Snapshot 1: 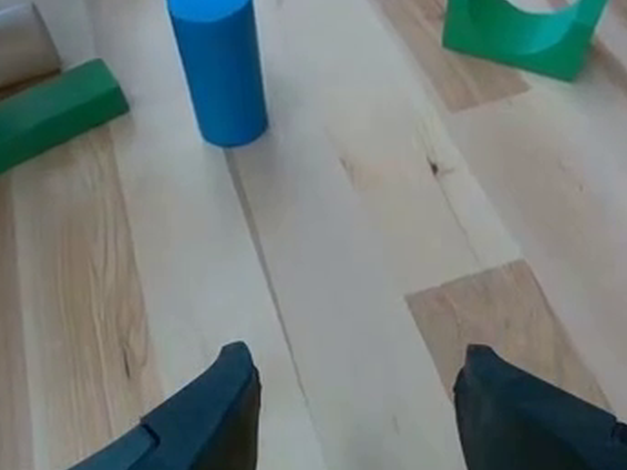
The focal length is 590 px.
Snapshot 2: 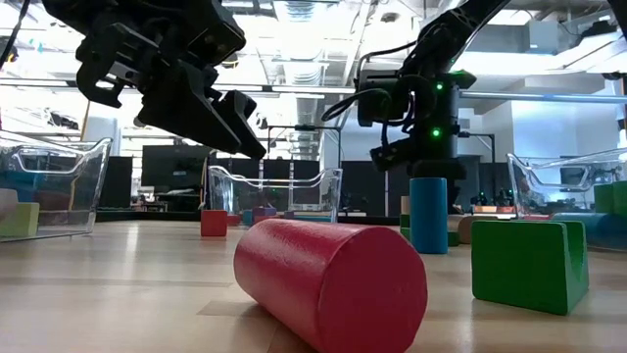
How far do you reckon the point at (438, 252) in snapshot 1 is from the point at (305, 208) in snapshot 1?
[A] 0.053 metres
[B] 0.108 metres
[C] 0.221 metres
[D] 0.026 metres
[A] 0.053 metres

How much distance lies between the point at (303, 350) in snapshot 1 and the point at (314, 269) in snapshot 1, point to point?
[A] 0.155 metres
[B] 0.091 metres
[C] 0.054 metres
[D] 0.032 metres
[D] 0.032 metres

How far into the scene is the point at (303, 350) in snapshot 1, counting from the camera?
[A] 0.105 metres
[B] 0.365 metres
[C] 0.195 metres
[C] 0.195 metres

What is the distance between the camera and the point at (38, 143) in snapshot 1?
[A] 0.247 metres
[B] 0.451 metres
[A] 0.247 metres

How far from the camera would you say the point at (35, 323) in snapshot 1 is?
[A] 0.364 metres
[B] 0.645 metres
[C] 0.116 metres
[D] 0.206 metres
[D] 0.206 metres

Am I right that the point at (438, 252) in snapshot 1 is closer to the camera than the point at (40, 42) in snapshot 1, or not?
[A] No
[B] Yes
[B] Yes

